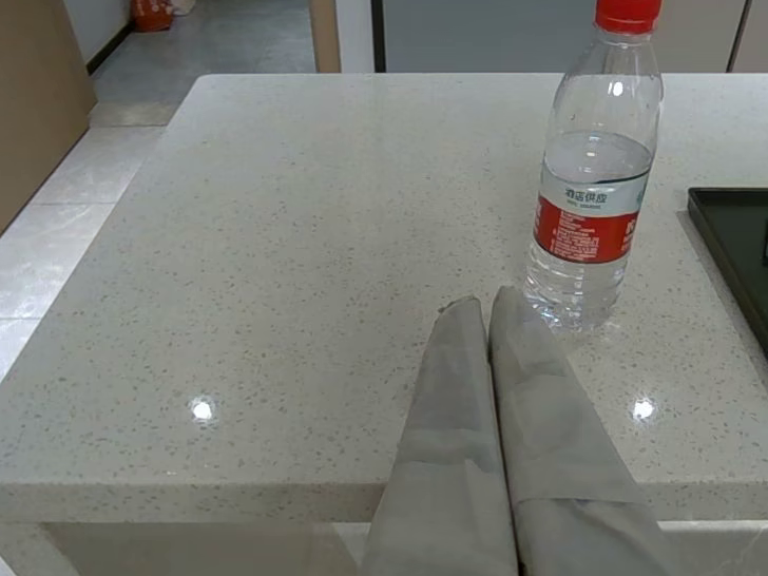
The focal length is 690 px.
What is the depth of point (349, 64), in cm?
186.6
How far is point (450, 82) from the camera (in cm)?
76.3
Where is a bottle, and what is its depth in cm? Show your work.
Position in the image: (607, 100)
Endpoints: (546, 146), (651, 162)
Apparent size = √((651 - 546)² + (162 - 146)²) = 106 px
Physical size ≈ 6.1 cm
Distance = focal length × physical size / apparent size = 690 × 6.1 / 106 = 39.7 cm
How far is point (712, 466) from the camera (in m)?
0.387
